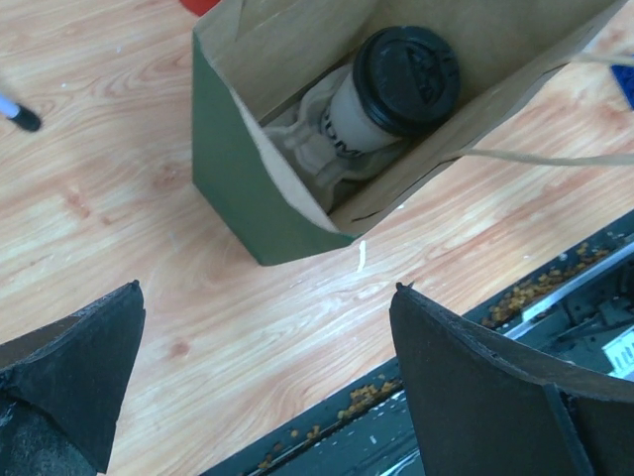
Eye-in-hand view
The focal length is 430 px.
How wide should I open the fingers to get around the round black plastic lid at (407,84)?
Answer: 83 millimetres
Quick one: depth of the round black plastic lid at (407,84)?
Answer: 327 millimetres
